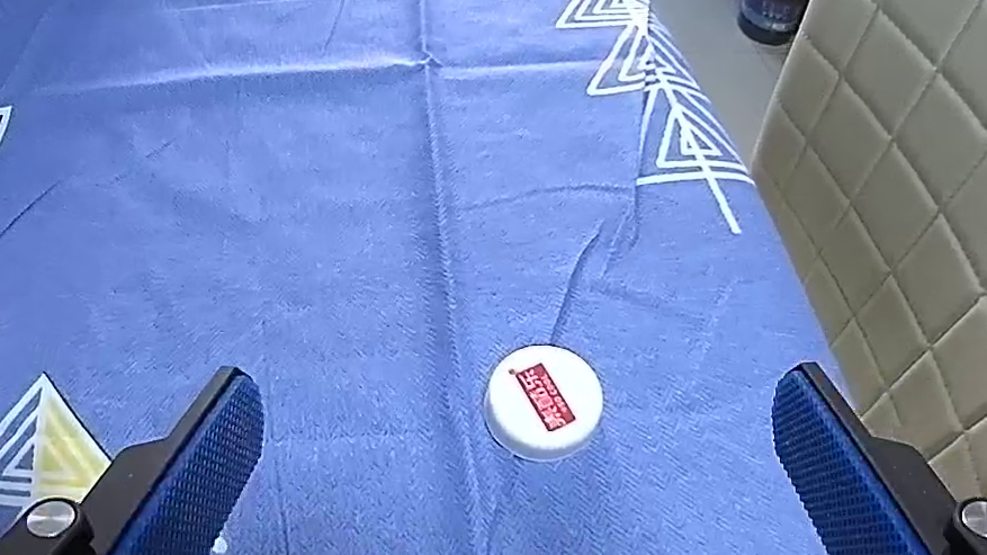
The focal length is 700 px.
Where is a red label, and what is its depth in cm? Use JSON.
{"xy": [543, 402], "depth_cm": 22.4}
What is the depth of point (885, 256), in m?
0.44
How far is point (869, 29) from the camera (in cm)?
42.4
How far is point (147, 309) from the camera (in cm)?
25.0
